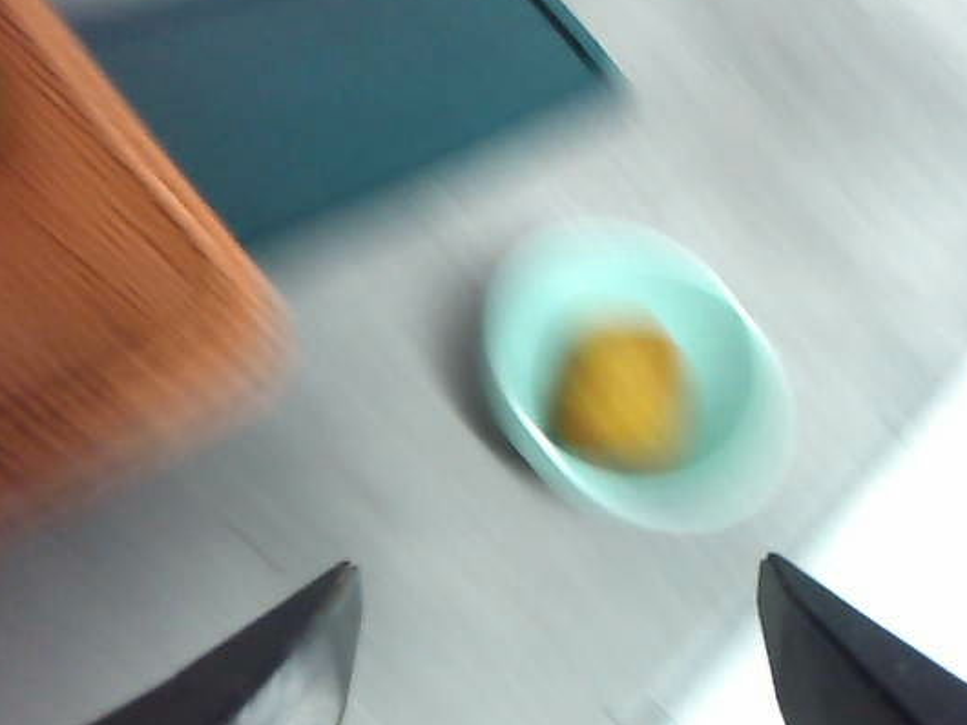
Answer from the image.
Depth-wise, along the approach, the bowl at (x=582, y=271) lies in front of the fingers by 27 centimeters.
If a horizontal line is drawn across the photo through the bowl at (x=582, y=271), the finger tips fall below it.
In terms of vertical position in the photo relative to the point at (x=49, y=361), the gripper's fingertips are further down.
